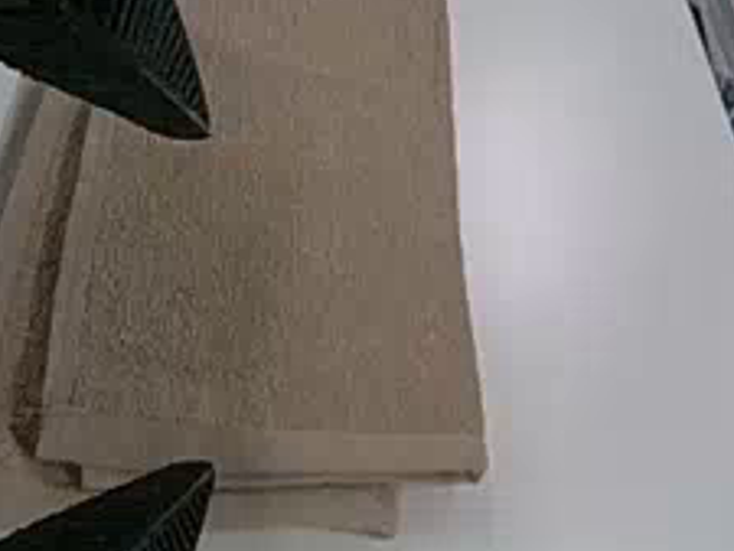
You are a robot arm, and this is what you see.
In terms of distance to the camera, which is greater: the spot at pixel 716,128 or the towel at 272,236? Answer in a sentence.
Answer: Between the towel at 272,236 and the spot at pixel 716,128, the one that lies farther from the camera is the spot at pixel 716,128.
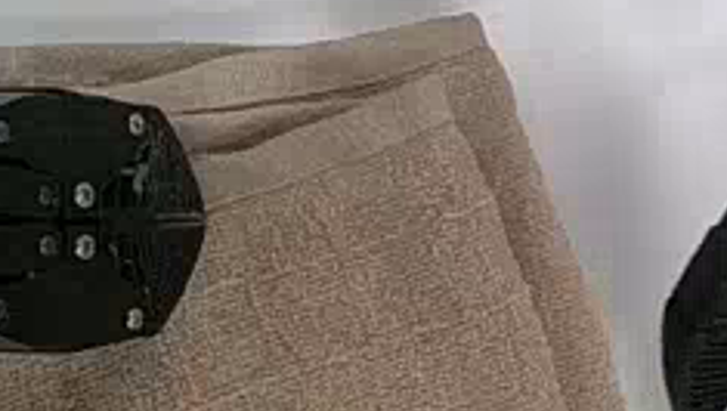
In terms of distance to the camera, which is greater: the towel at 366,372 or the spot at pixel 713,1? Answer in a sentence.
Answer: Between the spot at pixel 713,1 and the towel at 366,372, the one that lies farther from the camera is the spot at pixel 713,1.
